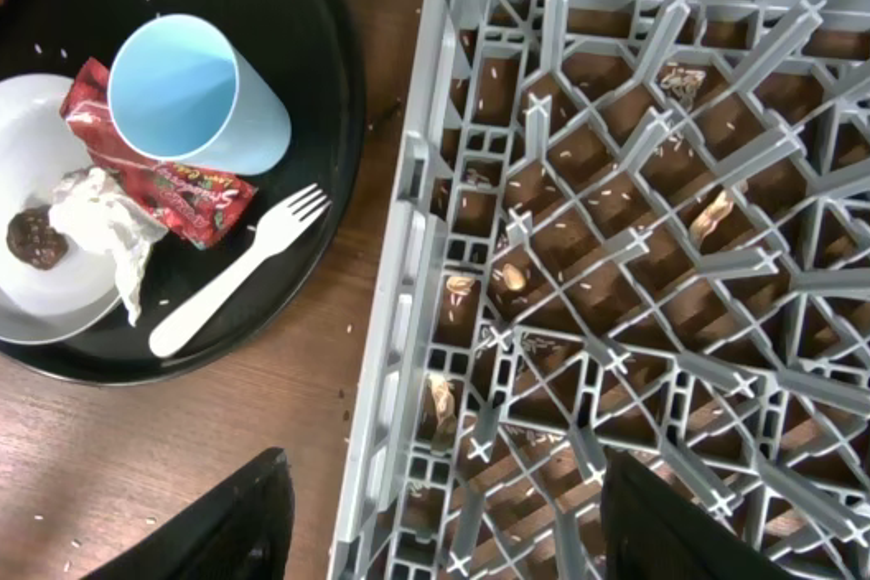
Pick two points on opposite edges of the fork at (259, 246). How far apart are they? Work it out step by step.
Actual size ≈ 16.1 cm
Edges: (154, 353), (319, 187)
Size in pixels = √((319 − 154)² + (353 − 187)²) = 234 px
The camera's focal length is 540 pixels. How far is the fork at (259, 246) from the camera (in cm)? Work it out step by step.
Distance from the camera = focal length × actual size / size in pixels = 540 × 16.1 / 234 = 37.2 cm
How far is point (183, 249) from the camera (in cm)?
37.0
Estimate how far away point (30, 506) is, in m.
0.388
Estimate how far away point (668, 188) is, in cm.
31.7
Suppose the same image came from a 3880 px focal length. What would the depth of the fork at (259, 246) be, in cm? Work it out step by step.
Distance from the camera = focal length × actual size / size in pixels = 3880 × 16.1 / 234 = 267.0 cm
